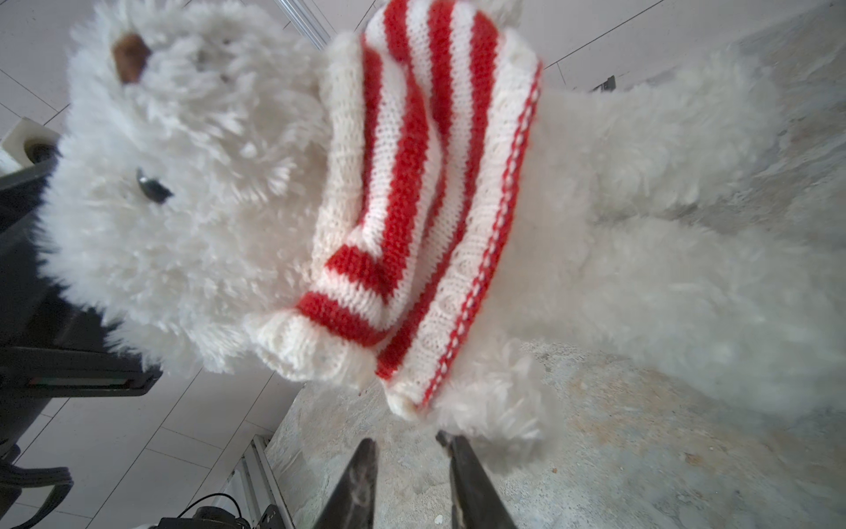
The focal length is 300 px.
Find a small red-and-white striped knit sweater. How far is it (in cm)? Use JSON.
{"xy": [430, 96], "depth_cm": 9.8}
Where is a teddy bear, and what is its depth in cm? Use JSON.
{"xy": [218, 193], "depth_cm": 7.6}
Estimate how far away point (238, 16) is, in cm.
7.5
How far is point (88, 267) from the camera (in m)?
0.08
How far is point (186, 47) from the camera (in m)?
0.07
